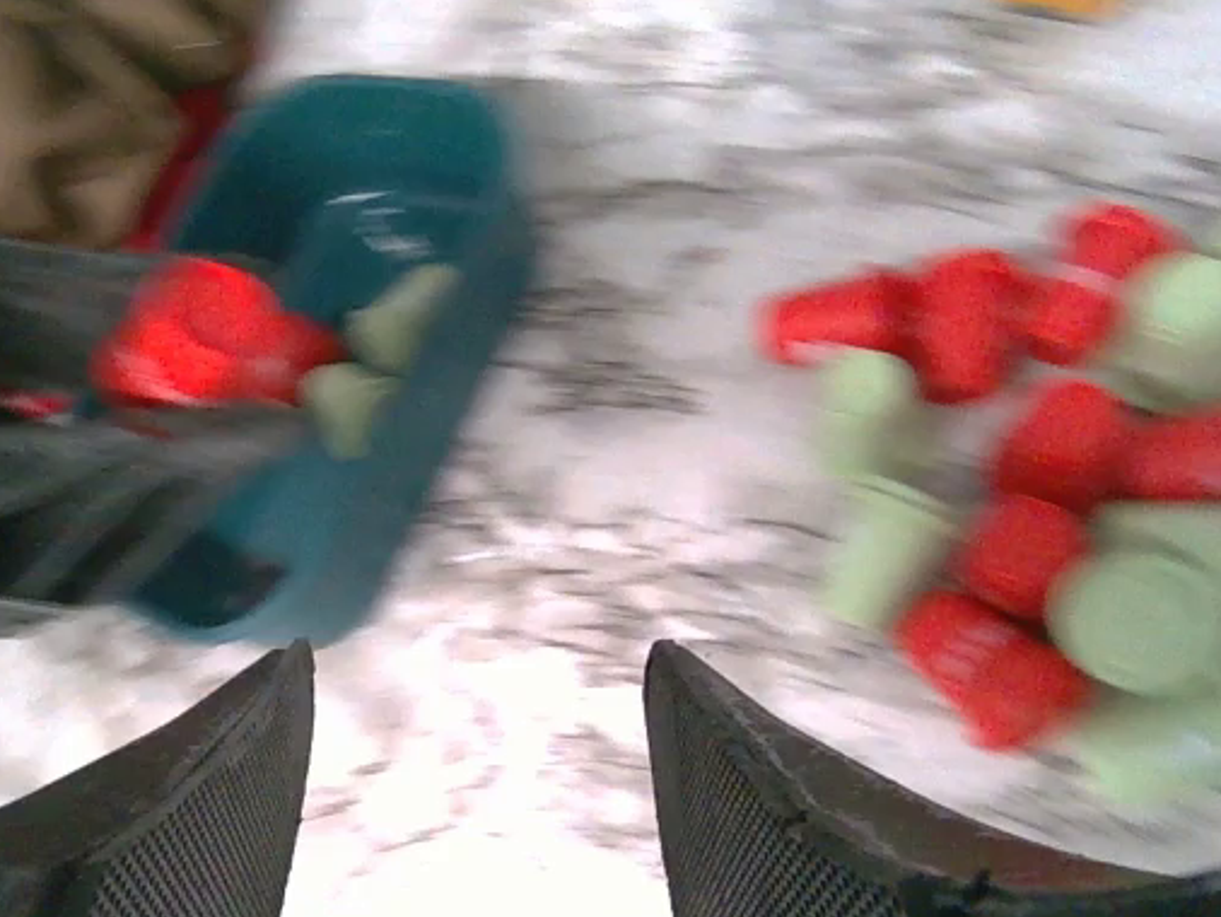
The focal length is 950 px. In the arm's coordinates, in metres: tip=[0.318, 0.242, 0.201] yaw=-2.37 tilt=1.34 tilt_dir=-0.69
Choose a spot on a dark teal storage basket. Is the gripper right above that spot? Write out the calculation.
Dark teal storage basket: at (355, 179)
Going straight down, the gripper lands at: (726, 840)
Error right in the image: about -0.136 m
Error up in the image: about 0.312 m
Image right, in the arm's axes = (cos(yaw), sin(yaw)) = (cos(-2.37), sin(-2.37)) = (-0.717, -0.697)
Image up, in the arm's axes = (-sin(yaw), cos(yaw)) = (0.697, -0.717)
Move = error right * image right + error up * image up = -0.136 * (-0.717, -0.697) + 0.312 * (0.697, -0.717) = (0.315, -0.129) m
Target = tip + move = (0.318, 0.242) + (0.315, -0.129) = (0.633, 0.113) m
Distance to move = sqrt(0.315^2 + (-0.129)^2) = 0.340 m
Lined up (within 0.02 m)? 0.340 >= 0.02, so no
